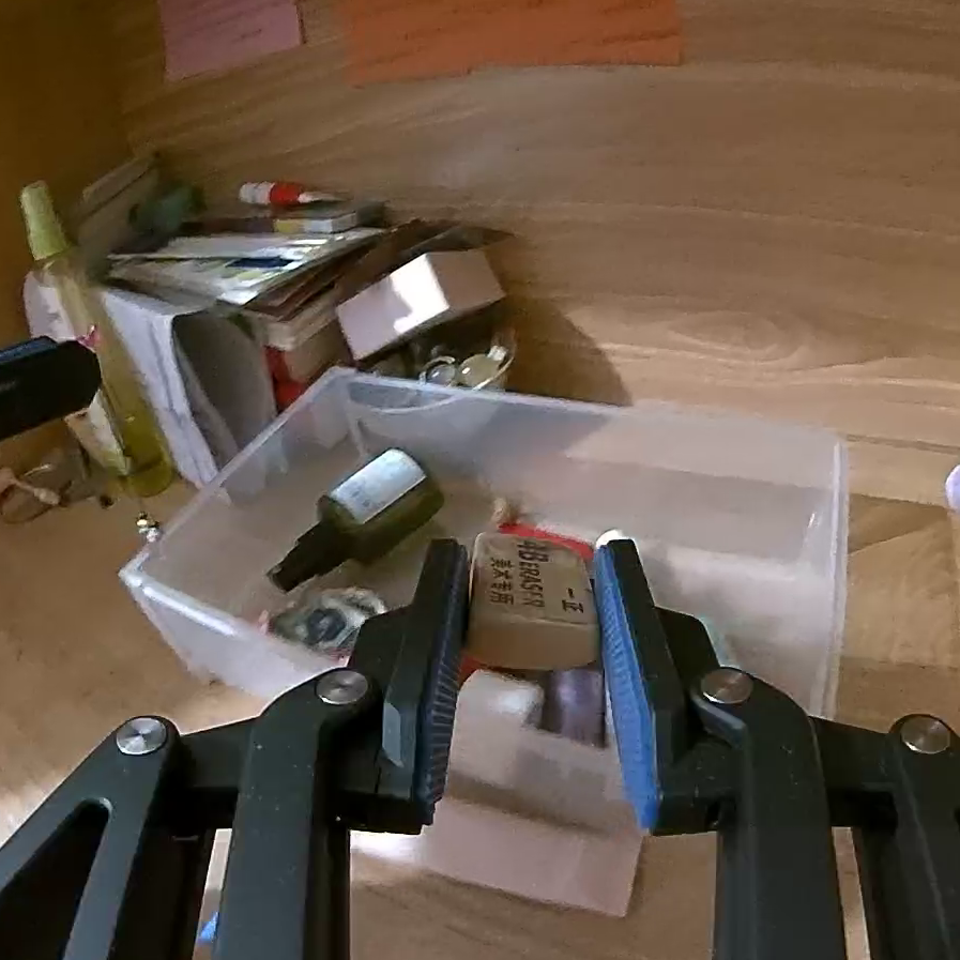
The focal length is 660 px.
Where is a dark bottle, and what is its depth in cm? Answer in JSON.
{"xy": [390, 498], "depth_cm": 31.2}
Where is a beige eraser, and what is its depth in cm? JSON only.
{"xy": [533, 608], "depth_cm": 11.7}
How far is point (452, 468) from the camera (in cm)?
35.0
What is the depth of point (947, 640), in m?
0.24
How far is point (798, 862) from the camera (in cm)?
4.7
